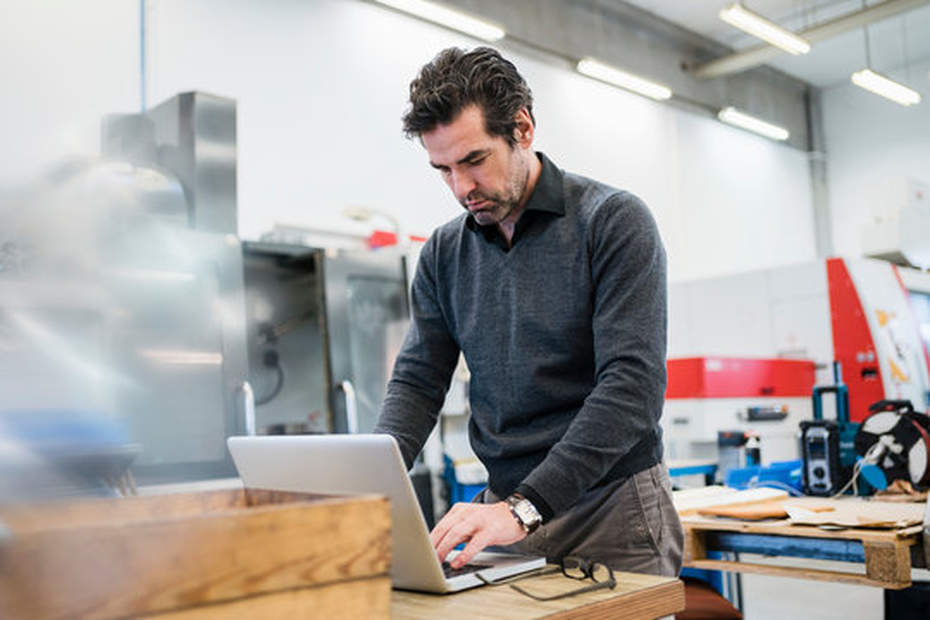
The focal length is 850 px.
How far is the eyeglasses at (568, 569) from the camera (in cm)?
103.9
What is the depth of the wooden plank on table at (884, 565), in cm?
161.9
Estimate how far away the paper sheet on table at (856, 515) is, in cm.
188.9
